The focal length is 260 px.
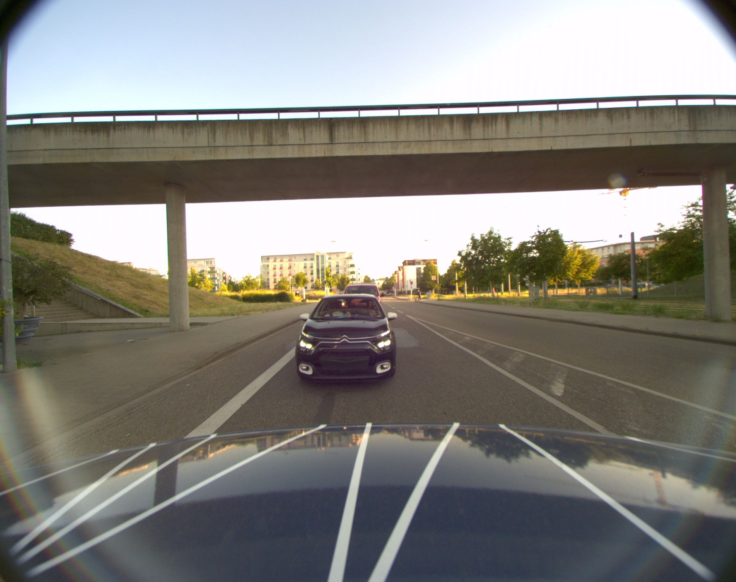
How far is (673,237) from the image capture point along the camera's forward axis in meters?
22.6

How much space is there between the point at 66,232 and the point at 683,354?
34861 millimetres

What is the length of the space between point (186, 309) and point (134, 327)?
3.65 m

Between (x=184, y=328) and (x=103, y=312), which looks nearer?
(x=184, y=328)

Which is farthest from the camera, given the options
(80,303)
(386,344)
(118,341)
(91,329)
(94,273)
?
(94,273)

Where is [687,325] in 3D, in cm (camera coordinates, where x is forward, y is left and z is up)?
(953, -1172, -117)

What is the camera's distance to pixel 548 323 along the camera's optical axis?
12.2 meters

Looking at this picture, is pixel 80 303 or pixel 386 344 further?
pixel 80 303

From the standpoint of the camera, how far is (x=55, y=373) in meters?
5.30

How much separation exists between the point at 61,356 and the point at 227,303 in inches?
882

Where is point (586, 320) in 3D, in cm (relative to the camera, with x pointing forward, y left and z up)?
(1192, -1001, -123)

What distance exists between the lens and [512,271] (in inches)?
842

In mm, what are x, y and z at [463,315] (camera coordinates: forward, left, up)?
(16100, -5884, -1358)

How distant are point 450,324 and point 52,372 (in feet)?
39.7

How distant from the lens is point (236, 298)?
35041 mm

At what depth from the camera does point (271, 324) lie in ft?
38.6

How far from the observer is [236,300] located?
3162 cm

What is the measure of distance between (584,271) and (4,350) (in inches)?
2488

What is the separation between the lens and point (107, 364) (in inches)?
231

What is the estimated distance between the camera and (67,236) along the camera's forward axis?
2043 cm

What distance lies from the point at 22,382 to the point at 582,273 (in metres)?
59.7

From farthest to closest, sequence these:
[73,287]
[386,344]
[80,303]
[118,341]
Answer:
[80,303] → [73,287] → [118,341] → [386,344]
